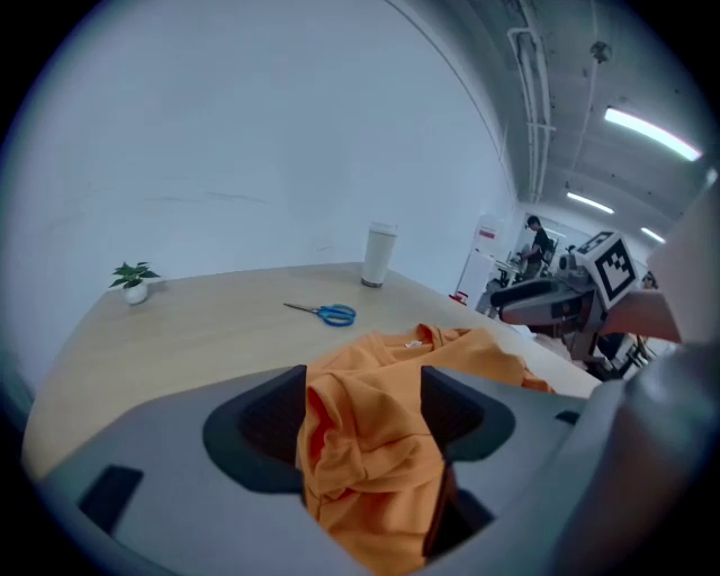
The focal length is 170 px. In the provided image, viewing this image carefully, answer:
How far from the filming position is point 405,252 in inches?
38.09

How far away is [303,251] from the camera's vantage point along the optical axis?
569 millimetres

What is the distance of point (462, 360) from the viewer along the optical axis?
0.800 feet

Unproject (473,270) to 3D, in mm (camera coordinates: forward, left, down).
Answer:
(1817, -1314, -192)

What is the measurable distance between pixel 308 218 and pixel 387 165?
421mm

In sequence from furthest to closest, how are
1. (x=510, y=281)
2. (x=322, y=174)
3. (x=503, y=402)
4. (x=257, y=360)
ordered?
(x=510, y=281) → (x=322, y=174) → (x=257, y=360) → (x=503, y=402)

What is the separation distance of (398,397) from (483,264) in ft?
6.87

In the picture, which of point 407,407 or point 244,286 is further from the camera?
point 244,286

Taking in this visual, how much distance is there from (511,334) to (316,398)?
522mm

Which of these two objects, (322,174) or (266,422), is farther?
(322,174)

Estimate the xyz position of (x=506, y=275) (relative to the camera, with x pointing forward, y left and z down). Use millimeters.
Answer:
(2995, -3078, -248)

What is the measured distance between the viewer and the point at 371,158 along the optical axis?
574 mm

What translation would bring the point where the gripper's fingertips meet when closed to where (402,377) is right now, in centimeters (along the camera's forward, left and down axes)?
(9.4, -4.4, 6.6)

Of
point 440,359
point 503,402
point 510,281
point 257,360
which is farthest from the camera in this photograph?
point 510,281

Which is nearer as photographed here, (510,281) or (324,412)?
(324,412)

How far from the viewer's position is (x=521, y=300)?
20.6 centimetres

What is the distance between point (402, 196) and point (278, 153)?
0.58m

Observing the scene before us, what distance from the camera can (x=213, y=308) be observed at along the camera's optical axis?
277 millimetres

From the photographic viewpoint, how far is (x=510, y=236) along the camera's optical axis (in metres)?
3.39

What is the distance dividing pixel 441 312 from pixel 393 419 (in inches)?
14.06

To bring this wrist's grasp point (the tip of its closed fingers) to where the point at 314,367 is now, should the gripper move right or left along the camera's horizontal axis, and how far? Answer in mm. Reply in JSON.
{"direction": "left", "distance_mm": 70}

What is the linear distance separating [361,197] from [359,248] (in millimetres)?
211

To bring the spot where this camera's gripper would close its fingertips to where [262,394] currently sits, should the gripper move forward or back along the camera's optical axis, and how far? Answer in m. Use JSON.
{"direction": "back", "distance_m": 0.058}

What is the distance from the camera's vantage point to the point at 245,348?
0.22 m

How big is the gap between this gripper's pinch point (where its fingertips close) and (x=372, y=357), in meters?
0.13

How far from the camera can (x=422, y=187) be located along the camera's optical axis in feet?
2.73

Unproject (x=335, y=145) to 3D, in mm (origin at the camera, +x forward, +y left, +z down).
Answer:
(472, 90, -474)
